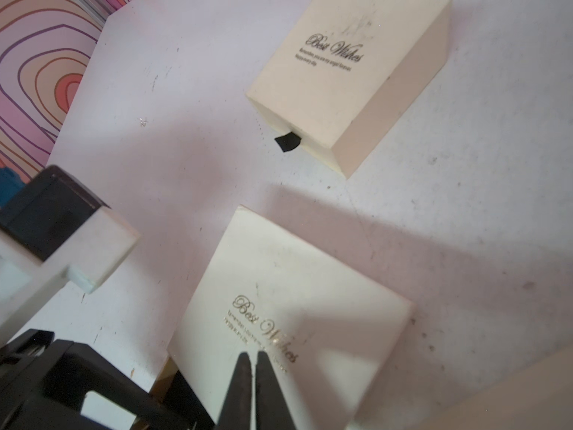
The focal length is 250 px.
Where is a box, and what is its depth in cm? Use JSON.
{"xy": [361, 53], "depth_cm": 13.1}
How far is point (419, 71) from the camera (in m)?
0.130
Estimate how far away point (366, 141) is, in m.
0.140
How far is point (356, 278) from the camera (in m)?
0.100
